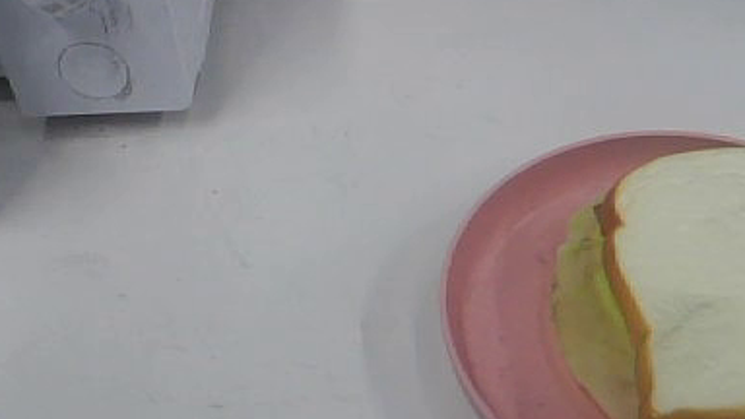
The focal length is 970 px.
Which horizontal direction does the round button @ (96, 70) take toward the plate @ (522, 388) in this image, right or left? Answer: right
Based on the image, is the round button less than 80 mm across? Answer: yep
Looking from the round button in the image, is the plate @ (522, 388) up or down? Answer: down
